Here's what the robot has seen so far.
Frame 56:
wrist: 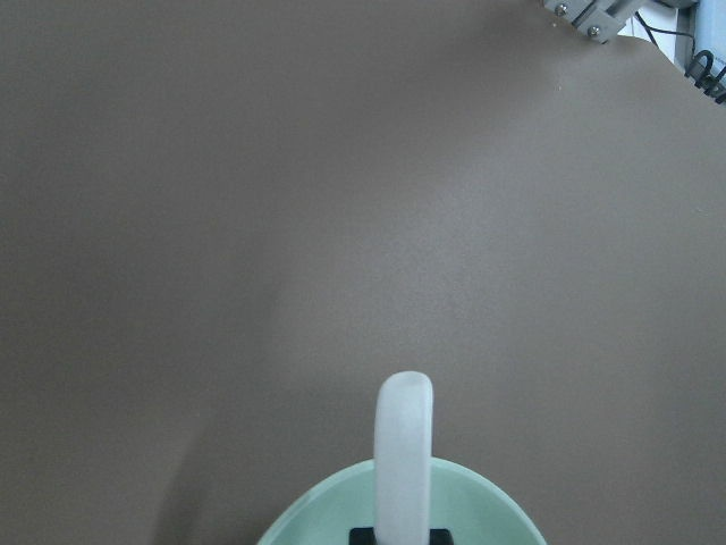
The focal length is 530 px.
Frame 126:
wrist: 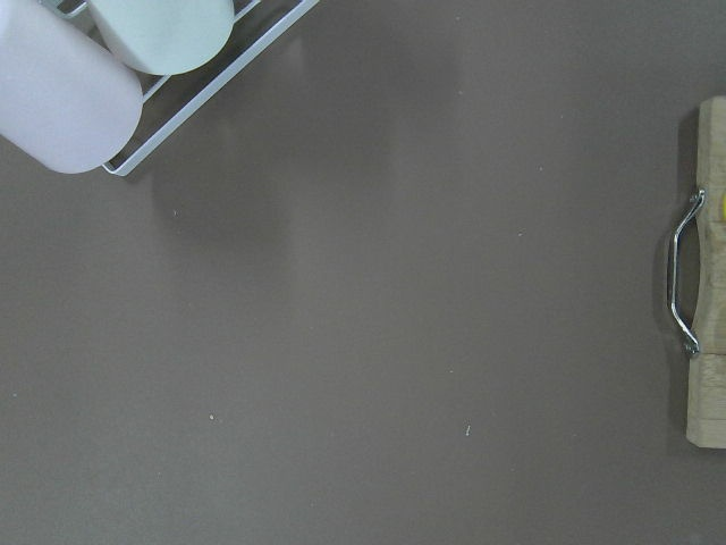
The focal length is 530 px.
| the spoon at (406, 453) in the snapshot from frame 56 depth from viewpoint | 0.158 metres |
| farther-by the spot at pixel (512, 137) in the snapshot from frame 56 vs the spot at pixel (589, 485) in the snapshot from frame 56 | 0.072 metres |
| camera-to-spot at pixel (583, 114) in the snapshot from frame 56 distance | 0.397 metres |
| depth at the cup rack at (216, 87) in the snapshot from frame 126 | 0.380 metres |
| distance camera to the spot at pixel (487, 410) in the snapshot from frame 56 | 0.279 metres |
